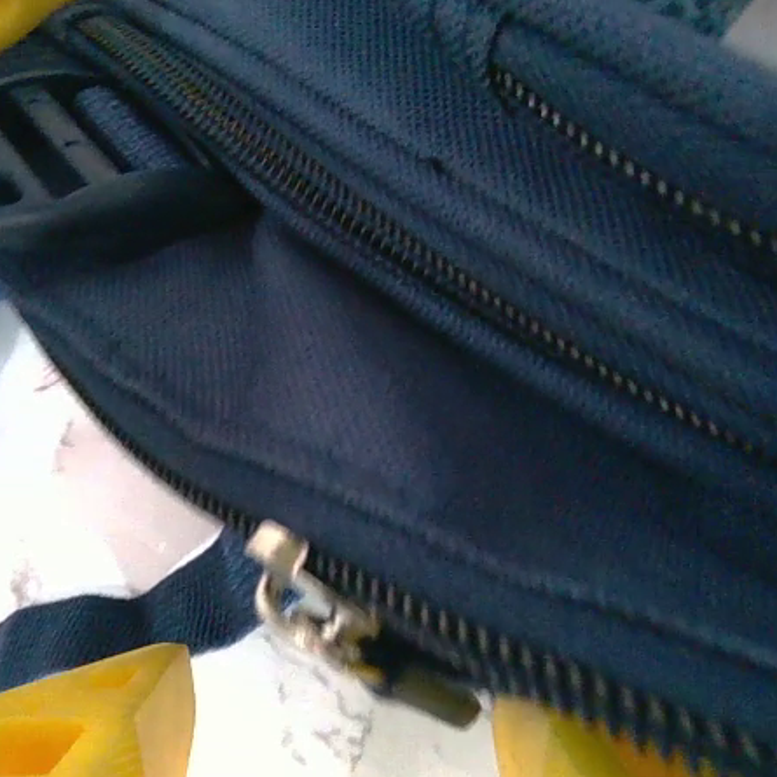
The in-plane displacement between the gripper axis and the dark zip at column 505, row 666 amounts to 14 millimeters right and 27 millimeters up.
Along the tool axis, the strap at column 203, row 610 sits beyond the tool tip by 35 millimeters.
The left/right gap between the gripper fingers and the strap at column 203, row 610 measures 27 millimeters left.
